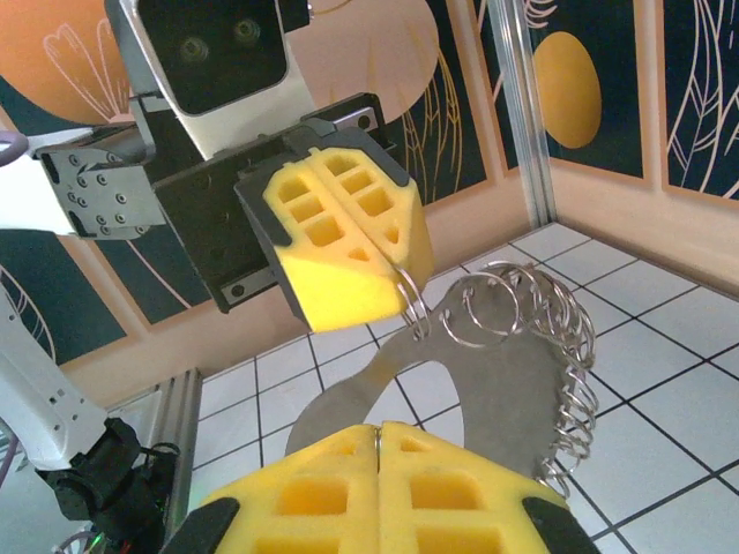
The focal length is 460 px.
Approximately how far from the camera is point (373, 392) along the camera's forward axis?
5.40 inches

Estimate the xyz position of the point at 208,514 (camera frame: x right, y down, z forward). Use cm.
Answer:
(-2.2, 3.1, 6.1)

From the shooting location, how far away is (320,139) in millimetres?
167

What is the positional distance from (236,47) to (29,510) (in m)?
0.775

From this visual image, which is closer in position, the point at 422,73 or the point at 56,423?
the point at 56,423

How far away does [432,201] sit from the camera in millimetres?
839

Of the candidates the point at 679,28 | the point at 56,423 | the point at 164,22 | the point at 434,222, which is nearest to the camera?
the point at 164,22

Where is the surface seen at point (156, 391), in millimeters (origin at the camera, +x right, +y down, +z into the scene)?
(-378, 196, 806)

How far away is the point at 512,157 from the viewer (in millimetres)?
843

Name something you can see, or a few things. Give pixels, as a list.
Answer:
- keyring (508,317)

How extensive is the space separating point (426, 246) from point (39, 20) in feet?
2.328

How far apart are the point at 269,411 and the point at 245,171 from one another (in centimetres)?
55.1

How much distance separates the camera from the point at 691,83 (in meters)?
0.507

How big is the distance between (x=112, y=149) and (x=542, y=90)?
71.0 cm

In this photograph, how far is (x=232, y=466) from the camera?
0.587 m

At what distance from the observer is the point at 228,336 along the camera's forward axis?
83.2 centimetres

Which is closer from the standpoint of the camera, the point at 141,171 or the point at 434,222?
the point at 141,171

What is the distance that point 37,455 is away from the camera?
447mm
